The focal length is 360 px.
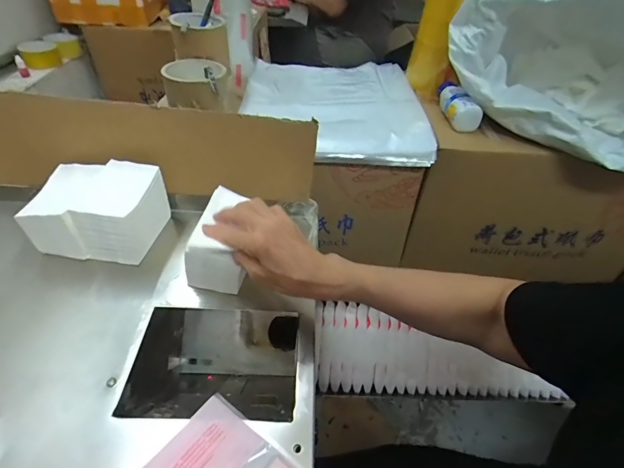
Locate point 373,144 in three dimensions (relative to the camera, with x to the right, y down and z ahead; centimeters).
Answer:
(10.1, -14.9, 59.3)

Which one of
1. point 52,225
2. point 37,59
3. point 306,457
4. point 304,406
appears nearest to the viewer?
point 306,457

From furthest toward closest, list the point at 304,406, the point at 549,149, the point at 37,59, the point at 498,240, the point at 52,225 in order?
the point at 37,59, the point at 498,240, the point at 549,149, the point at 52,225, the point at 304,406

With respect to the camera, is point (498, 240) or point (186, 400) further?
point (498, 240)

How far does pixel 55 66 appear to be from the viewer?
3.192ft

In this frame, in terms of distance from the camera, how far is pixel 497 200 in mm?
685

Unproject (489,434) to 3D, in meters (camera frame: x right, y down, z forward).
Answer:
(0.494, 0.558, 0.998)

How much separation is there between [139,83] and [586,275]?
1364mm

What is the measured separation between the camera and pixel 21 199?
533mm

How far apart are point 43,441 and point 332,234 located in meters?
0.530

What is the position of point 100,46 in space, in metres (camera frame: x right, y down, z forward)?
(-0.641, -0.568, 1.083)

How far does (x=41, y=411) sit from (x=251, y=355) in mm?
265

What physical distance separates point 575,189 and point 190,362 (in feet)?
2.336

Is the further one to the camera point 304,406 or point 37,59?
point 37,59

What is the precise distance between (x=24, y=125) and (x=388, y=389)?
586 millimetres

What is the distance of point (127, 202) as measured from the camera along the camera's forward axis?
1.404 ft

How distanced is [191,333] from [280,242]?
0.273m

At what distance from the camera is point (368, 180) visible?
64.4 centimetres

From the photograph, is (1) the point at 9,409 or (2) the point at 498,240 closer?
(1) the point at 9,409

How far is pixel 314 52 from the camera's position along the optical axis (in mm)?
1564

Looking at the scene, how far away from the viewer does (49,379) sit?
36.9cm

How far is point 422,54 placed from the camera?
2.338 feet

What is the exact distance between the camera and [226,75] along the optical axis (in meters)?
0.621
